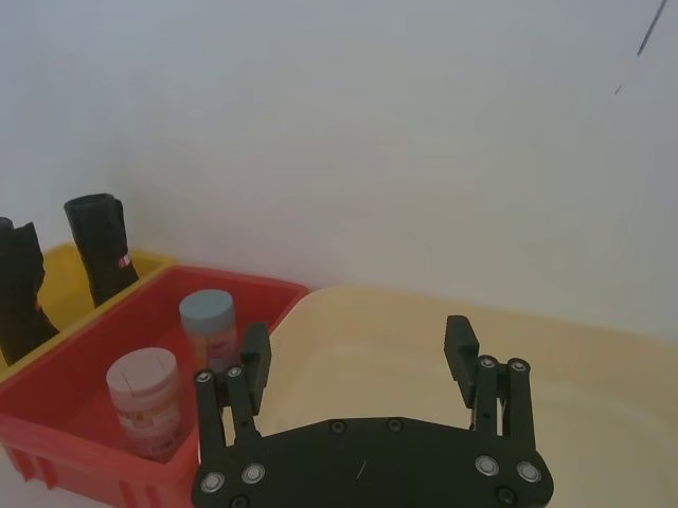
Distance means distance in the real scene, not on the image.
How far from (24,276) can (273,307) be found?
0.753ft

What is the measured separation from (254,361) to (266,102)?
0.310 meters

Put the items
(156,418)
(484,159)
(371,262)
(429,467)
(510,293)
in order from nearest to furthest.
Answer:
(429,467) < (156,418) < (484,159) < (510,293) < (371,262)

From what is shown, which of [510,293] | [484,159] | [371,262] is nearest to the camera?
[484,159]

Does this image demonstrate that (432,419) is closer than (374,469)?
No

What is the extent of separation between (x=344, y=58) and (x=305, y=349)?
0.277m

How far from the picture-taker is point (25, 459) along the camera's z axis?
30.5 cm

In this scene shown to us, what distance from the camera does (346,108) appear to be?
1.231ft

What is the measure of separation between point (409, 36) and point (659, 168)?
213mm

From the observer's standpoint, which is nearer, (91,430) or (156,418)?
(156,418)

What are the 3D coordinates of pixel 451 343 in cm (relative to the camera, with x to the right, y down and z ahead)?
(4.5, 3.7, 17.0)

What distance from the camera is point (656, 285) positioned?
340 millimetres

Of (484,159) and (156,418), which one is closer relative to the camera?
(156,418)

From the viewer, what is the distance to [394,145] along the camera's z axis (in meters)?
0.375

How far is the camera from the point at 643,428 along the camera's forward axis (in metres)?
0.336

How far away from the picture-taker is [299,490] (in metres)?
0.098

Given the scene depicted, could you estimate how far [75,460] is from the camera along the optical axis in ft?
0.852

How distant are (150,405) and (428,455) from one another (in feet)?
0.855

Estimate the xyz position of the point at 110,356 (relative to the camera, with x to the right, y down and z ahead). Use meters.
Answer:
(-0.226, 0.101, 0.406)

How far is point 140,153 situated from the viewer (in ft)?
1.564

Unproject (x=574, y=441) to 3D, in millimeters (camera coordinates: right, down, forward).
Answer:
(187, 151, 329)

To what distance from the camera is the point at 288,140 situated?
411mm

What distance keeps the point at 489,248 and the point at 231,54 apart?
0.303m
